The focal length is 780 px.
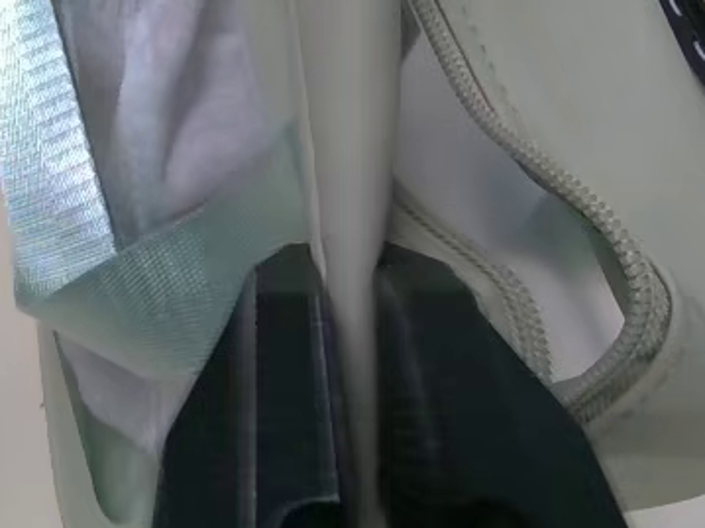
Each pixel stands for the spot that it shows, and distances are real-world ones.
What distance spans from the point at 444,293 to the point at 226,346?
0.021 meters

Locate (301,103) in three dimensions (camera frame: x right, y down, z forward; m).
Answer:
(-0.006, -0.019, 0.091)

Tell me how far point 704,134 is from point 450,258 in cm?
4.4

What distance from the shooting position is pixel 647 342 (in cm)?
9.0

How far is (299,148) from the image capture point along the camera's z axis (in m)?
0.090

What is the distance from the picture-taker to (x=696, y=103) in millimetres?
115

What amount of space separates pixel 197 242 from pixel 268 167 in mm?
16

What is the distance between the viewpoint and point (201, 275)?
0.104m

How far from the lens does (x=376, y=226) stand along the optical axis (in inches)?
3.31

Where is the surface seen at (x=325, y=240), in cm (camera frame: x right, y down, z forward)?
(-0.3, -0.3, 8.4)

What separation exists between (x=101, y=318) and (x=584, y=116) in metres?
0.075

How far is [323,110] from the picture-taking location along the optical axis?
89 millimetres

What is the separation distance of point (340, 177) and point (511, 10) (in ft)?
0.150

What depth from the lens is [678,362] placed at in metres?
0.092

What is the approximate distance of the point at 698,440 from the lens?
0.097 meters

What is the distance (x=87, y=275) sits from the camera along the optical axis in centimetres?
11.4

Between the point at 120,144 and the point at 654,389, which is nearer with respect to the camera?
the point at 654,389

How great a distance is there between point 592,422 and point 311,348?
1.49 inches

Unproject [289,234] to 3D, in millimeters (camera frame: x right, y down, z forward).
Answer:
(-7, -3, 91)
